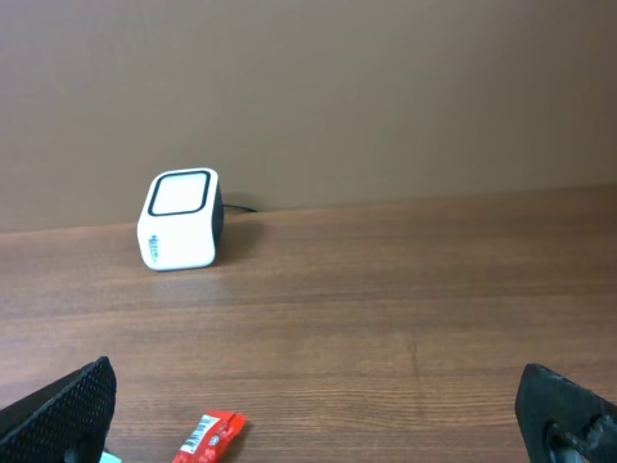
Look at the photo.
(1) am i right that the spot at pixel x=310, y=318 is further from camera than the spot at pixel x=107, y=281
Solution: no
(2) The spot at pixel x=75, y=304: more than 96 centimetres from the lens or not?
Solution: no
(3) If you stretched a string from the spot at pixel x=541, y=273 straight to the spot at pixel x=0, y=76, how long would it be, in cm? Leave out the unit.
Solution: 71.9
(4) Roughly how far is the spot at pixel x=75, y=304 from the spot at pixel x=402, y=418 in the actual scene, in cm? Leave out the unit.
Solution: 37.3
